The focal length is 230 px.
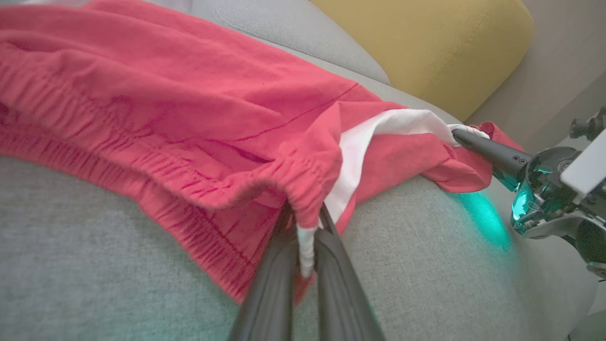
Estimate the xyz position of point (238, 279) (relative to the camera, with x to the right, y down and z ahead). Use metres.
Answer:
(-0.028, 0.043, 0.100)

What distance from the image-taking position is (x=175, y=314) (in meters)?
0.09

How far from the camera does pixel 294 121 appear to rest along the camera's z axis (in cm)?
15.8

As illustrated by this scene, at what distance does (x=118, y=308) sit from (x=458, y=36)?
2.729 feet

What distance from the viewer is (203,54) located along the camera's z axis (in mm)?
144

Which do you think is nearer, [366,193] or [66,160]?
[66,160]

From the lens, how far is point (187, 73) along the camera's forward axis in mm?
135

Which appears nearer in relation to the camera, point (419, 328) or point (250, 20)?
point (419, 328)

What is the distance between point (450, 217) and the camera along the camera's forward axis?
208mm

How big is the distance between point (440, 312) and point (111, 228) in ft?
0.61

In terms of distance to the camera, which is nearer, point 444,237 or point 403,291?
point 403,291

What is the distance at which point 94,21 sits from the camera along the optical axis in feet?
0.36

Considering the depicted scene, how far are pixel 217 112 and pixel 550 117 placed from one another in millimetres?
1016

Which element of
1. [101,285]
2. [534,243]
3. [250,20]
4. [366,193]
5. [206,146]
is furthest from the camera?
[250,20]

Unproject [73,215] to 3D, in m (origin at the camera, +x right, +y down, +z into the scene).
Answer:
(-0.091, 0.014, 0.088)

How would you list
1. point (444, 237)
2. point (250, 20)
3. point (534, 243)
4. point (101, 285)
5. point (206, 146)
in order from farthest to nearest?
point (250, 20) → point (534, 243) → point (444, 237) → point (206, 146) → point (101, 285)

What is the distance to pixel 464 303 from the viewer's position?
0.16 m

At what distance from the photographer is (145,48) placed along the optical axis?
0.413ft

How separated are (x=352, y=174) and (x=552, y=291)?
11.08 inches

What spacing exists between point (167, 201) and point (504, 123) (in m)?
1.04

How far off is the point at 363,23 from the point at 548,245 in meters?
0.92

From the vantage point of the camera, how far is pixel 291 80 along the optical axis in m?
0.17

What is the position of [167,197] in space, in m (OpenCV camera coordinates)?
(-0.059, 0.007, 0.100)
